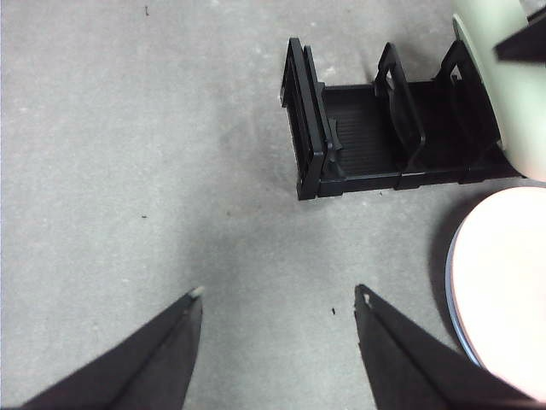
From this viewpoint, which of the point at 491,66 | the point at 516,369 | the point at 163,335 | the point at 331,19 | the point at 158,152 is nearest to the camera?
the point at 163,335

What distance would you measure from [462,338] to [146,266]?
0.854ft

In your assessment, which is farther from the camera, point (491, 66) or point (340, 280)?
point (340, 280)

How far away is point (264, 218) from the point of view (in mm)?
351

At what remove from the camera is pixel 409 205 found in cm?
37.1

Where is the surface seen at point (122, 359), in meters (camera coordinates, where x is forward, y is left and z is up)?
(0.082, 0.033, -0.032)

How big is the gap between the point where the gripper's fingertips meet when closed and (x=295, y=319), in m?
0.205

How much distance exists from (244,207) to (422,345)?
27.8cm

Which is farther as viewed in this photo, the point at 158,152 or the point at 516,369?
the point at 158,152

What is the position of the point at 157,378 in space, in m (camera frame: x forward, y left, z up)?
(0.087, 0.027, -0.039)

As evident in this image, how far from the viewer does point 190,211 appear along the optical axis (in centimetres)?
34.7

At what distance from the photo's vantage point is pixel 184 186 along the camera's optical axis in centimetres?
35.6

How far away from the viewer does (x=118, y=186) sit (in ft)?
1.150

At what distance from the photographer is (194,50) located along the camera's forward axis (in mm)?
424

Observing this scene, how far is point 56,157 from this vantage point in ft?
1.170

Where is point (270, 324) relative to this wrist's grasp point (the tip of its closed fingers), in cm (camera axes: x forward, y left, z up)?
(19.1, 0.9, -6.7)

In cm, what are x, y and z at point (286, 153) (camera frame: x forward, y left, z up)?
(38.1, -0.7, 5.1)

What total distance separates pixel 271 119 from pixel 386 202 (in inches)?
5.58

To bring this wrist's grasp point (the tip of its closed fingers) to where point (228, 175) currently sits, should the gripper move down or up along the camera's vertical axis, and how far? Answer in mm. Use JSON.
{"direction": "up", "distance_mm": 58}

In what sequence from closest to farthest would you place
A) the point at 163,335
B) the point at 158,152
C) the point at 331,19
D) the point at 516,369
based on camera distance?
the point at 163,335
the point at 516,369
the point at 158,152
the point at 331,19

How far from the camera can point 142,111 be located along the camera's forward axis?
38.6cm

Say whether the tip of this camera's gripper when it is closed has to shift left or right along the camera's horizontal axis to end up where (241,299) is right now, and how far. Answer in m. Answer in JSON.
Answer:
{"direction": "left", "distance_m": 0.033}

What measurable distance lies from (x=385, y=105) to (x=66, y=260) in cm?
32.2

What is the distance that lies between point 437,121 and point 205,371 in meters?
0.318

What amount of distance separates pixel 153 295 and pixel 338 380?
160mm

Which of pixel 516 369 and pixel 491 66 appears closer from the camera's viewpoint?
pixel 491 66

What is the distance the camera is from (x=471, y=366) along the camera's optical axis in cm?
7.7
